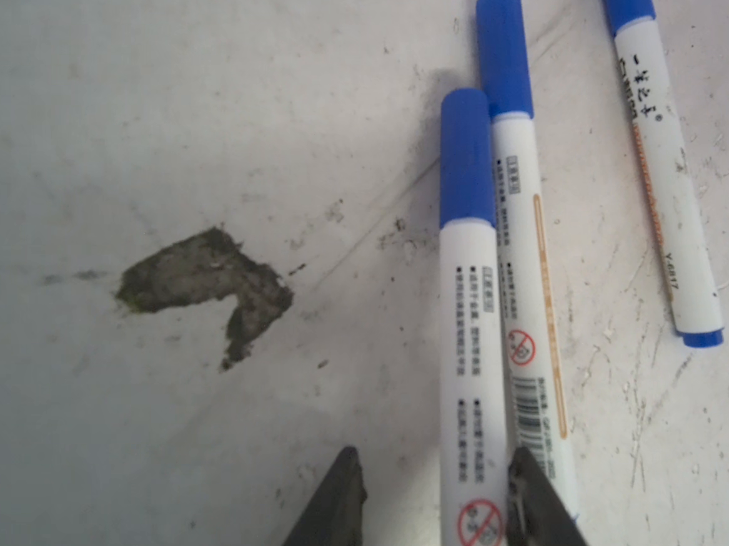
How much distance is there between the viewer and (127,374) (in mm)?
96

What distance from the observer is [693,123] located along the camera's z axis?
0.139 metres

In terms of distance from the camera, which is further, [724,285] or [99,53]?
[724,285]

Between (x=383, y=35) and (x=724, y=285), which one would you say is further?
(x=724, y=285)

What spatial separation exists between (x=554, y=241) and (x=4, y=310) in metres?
0.127

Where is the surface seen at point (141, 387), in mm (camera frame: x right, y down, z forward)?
(-43, 21, 96)

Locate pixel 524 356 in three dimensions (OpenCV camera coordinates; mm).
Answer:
(42, 20, 106)

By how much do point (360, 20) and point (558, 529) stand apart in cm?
11.4

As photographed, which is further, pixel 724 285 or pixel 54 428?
pixel 724 285

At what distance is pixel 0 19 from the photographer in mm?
92

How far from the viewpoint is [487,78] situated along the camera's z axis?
0.357 ft

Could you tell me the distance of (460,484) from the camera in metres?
0.083

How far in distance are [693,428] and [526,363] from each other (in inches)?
3.24

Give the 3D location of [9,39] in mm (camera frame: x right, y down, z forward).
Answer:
(-67, -43, 92)

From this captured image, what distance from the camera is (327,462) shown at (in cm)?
10.4

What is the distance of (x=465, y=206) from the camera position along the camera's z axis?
0.095 meters

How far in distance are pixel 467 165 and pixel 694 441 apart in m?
0.125

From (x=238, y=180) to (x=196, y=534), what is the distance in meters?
0.069

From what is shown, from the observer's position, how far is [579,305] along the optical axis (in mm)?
123

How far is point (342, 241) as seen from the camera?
0.106 meters

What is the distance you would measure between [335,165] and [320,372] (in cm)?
4.7
